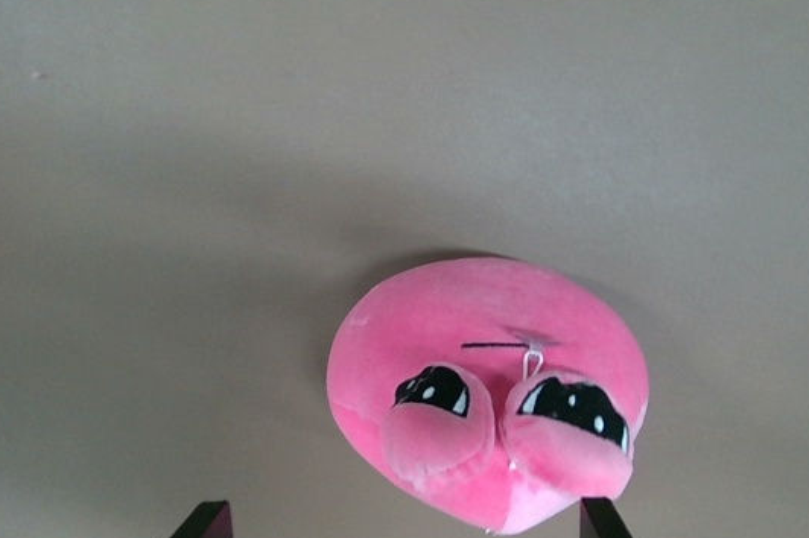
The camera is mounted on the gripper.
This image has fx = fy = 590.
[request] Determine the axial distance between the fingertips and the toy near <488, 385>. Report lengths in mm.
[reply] Along the tool axis, the toy near <488, 385> sits beyond the tool tip by 110 millimetres.
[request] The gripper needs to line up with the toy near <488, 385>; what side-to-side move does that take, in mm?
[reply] To line the gripper up with the toy near <488, 385>, it needs to move 32 millimetres to the right.
